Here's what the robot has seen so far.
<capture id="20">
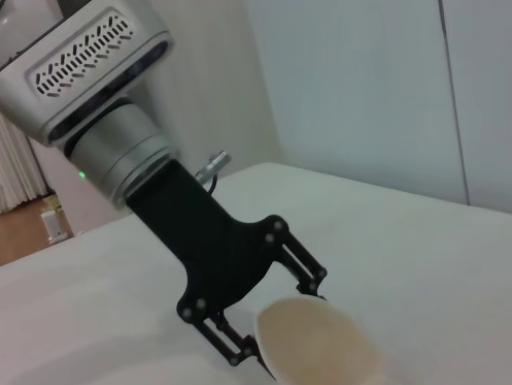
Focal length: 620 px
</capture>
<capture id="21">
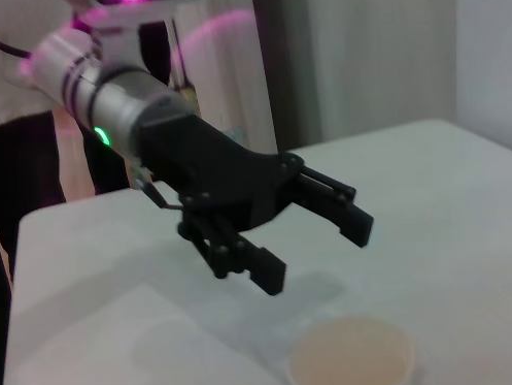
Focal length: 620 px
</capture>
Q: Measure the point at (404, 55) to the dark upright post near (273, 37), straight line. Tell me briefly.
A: Straight line: 77.4 cm.
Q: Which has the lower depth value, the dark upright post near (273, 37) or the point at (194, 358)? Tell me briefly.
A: The point at (194, 358) is closer.
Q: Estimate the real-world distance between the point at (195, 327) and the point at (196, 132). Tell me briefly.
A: Estimated: 18.4 cm.
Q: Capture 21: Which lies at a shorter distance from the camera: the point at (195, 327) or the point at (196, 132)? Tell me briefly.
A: The point at (196, 132) is closer.
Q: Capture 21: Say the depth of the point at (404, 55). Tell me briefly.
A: 128.3 cm, roughly.
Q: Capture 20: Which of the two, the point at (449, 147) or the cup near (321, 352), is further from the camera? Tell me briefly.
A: I think the point at (449, 147).
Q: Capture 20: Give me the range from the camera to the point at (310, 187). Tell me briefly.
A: 84.3 cm from the camera.
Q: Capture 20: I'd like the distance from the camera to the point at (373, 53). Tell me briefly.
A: Approximately 72.2 cm.
